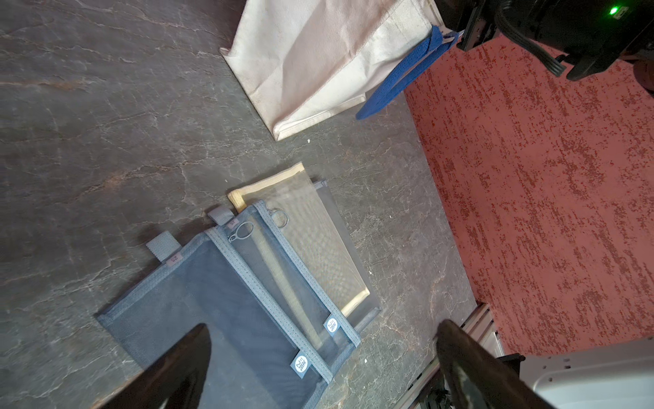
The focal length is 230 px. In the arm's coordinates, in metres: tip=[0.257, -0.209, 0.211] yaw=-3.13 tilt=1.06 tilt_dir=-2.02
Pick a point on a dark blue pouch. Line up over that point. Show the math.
Dark blue pouch: pixel (198, 305)
Spot straight below the gripper: (205, 322)
Error right in the image: about -0.011 m
Error up in the image: about 0.016 m
Image right, in the arm's axes = (cos(yaw), sin(yaw)) = (cos(-3.13), sin(-3.13)) = (-1.000, -0.012)
Image up, in the arm's axes = (-sin(yaw), cos(yaw)) = (0.012, -1.000)
Move = error right * image right + error up * image up = -0.011 * (-1.000, -0.012) + 0.016 * (0.012, -1.000) = (0.011, -0.016) m
Goal = tip + move = (0.257, -0.209) + (0.011, -0.016) = (0.268, -0.225) m
Distance to move = sqrt(0.011^2 + (-0.016)^2) = 0.019 m
Lined up before moving (within 0.02 m)? 0.019 < 0.02, so yes
